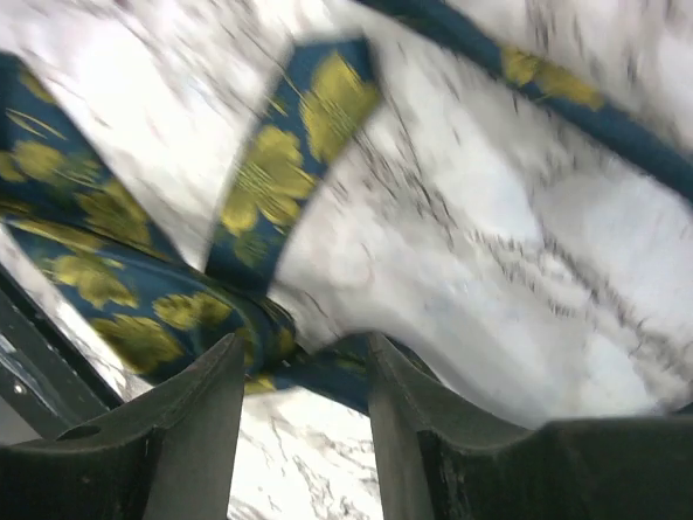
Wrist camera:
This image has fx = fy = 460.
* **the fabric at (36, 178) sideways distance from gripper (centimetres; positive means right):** -13.5
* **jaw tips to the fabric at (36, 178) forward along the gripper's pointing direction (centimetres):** 10.5
